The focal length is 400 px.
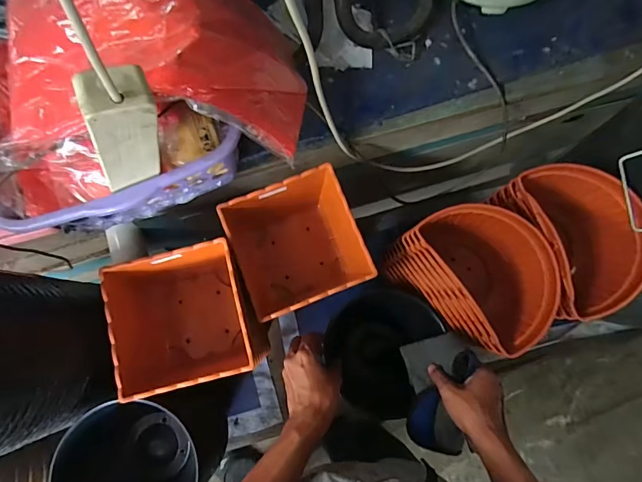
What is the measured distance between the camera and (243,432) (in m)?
0.863

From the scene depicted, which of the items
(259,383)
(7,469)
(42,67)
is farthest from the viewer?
(259,383)

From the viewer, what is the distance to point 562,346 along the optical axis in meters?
1.355

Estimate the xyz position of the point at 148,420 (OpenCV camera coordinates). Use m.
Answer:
(-0.296, 0.307, 0.675)

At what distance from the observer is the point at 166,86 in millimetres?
415

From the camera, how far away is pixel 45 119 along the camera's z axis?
450 mm

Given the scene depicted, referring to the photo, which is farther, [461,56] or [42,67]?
[461,56]

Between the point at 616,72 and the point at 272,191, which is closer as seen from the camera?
the point at 272,191

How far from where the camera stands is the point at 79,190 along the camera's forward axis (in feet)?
1.600

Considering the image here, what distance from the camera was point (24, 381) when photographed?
41.8cm

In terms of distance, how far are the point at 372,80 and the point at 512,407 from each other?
3.932 feet

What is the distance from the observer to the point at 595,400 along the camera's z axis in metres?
1.343

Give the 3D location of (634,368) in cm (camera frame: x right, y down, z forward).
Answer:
(101.3, 41.4, 138.6)

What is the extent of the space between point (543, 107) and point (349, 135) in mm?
356

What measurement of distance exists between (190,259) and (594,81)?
684 millimetres

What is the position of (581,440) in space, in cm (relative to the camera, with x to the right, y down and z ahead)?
(80.1, 61.5, 130.6)

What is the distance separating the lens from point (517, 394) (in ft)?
4.344

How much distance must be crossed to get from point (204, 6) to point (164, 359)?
1.731ft

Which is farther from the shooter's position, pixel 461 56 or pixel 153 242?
pixel 153 242

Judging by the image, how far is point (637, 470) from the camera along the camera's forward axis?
1.305m

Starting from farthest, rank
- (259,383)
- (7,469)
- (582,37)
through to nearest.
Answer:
1. (259,383)
2. (582,37)
3. (7,469)

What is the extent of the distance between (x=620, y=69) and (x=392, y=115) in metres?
0.379

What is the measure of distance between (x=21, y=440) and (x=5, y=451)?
0.062ft
